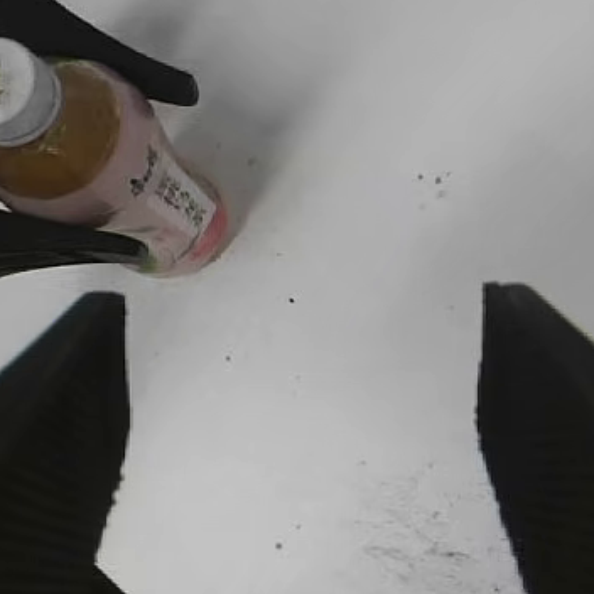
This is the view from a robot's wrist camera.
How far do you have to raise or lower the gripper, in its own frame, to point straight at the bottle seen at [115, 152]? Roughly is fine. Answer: 4 centimetres down
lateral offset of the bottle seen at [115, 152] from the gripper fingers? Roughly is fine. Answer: 6 centimetres to the left
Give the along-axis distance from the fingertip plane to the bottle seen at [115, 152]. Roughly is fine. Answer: approx. 16 centimetres
